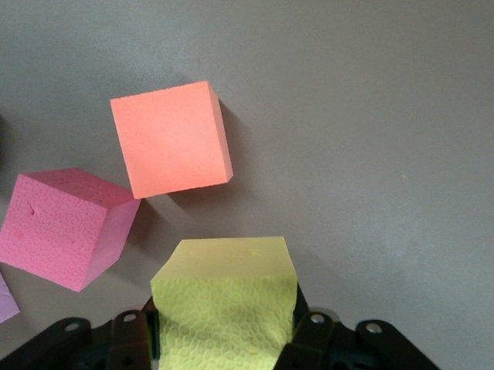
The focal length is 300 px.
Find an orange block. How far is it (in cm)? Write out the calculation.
Pixel: (172, 139)
Opposite edges: (162, 89), (182, 190)
Span in pixels = √((182 - 162)² + (190 - 89)²) = 103 px
Real span ≈ 6.1 cm
Distance from the camera = focal length · real span / span in pixels = 300 · 6.1 / 103 = 17.8 cm
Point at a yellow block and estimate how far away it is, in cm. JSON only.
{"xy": [223, 308], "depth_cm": 12.7}
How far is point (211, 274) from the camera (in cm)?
12.8
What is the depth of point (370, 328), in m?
0.105
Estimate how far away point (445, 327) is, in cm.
25.3
